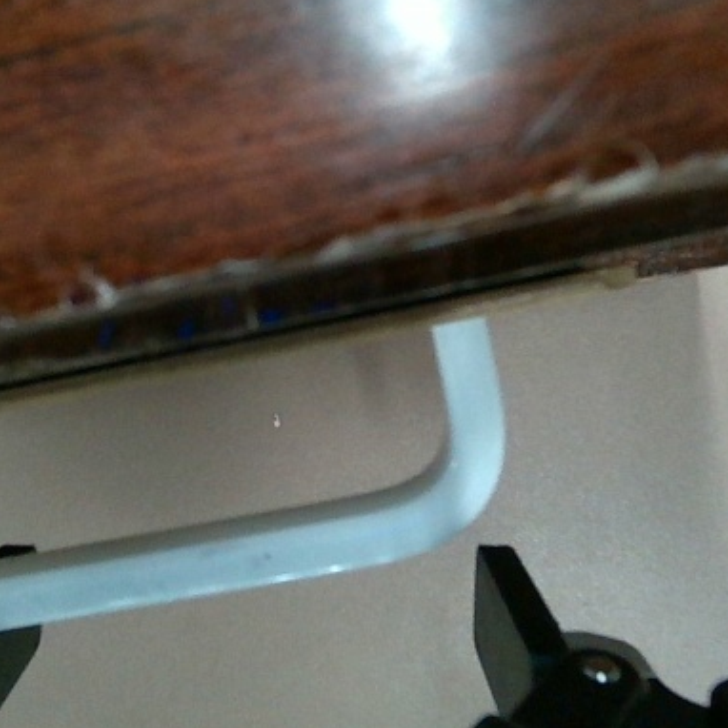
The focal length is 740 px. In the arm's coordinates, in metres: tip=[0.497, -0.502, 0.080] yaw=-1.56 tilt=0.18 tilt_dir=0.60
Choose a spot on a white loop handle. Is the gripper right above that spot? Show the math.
White loop handle: pixel (263, 551)
Where the gripper would land: (303, 501)
Error right in the picture ~ 0.012 m, ignoring height (the point only appears left of the landing spot because of the viewpoint)
Error up in the picture ~ 0.024 m, ignoring height (the point only appears below the landing spot because of the viewpoint)
Picture right, in the arm's axes = (cos(yaw), sin(yaw)) = (cos(-1.56), sin(-1.56)) = (0.011, -1.000)
Picture up, in the arm's axes = (-sin(yaw), cos(yaw)) = (1.000, 0.011)
Move = error right * picture right + error up * picture up = 0.012 * (0.011, -1.000) + 0.024 * (1.000, 0.011) = (0.024, -0.012) m
New position = tip + move = (0.497, -0.502) + (0.024, -0.012) = (0.521, -0.514) m
Distance to move = sqrt(0.024**2 + (-0.012)**2) = 0.027 m
Lined up (within 0.02 m)? 0.027 >= 0.02, so no
